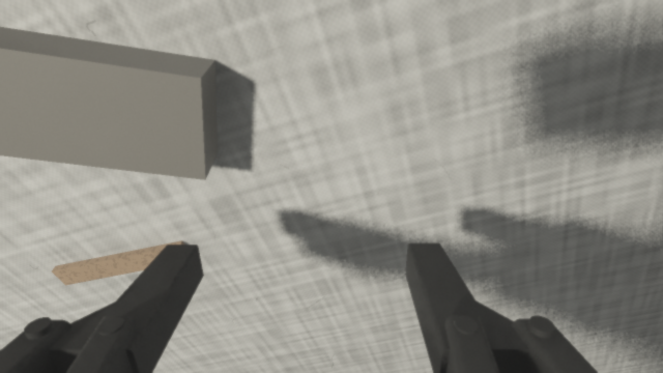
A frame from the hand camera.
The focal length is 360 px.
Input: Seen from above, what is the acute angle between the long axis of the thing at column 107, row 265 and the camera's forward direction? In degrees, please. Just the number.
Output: 78
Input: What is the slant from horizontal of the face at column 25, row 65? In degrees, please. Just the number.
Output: 0
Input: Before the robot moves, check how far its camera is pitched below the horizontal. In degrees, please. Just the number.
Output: 54
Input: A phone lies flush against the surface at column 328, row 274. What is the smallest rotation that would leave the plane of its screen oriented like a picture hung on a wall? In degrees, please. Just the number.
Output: 90
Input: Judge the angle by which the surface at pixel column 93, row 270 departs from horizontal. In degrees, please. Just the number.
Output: 0
